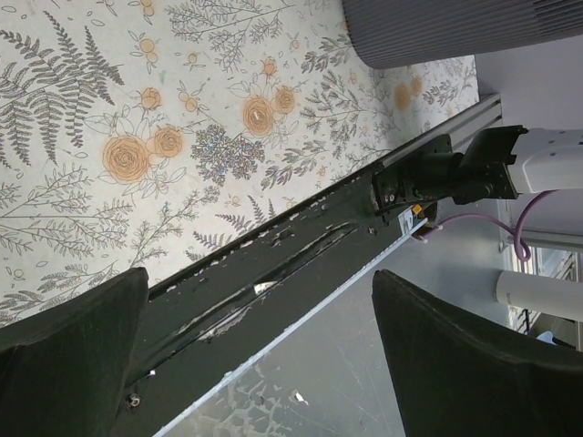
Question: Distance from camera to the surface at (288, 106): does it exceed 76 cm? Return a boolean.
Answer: False

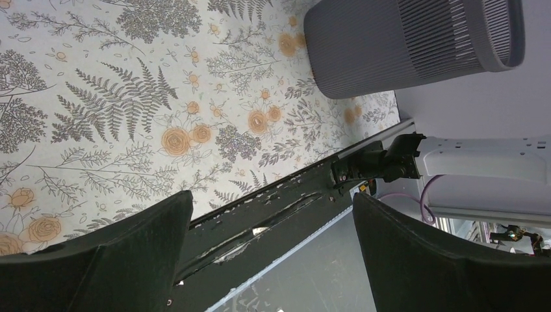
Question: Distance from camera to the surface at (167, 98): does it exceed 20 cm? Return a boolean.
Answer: True

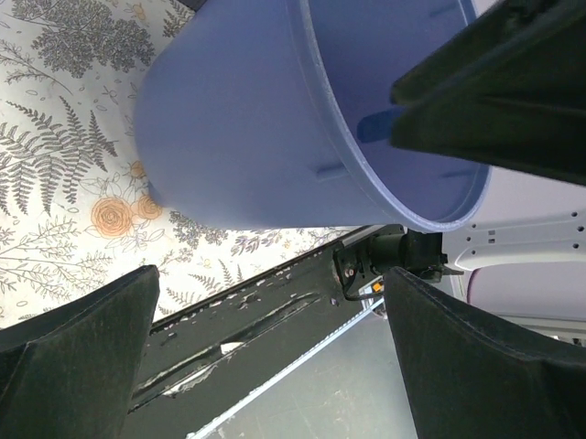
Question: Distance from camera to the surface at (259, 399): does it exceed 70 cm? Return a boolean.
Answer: False

